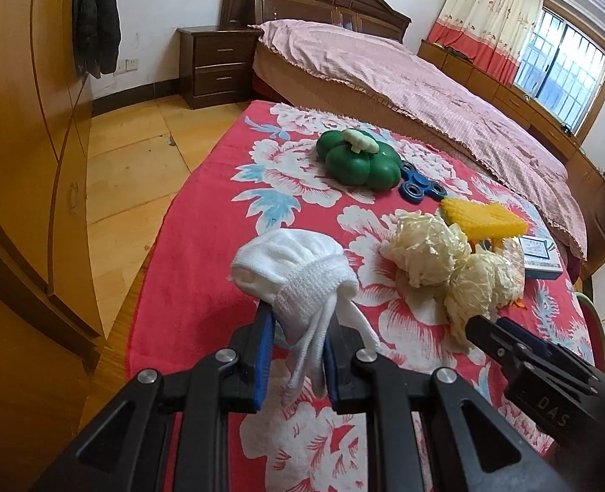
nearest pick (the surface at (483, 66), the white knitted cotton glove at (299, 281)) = white knitted cotton glove at (299, 281)
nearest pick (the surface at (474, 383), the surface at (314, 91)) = surface at (474, 383)
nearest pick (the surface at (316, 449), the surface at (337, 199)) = surface at (316, 449)
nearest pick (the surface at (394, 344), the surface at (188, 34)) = surface at (394, 344)
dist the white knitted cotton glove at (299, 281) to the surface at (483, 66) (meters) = 3.531
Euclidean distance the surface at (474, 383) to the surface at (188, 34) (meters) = 1.744
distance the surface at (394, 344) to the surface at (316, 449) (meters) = 0.084
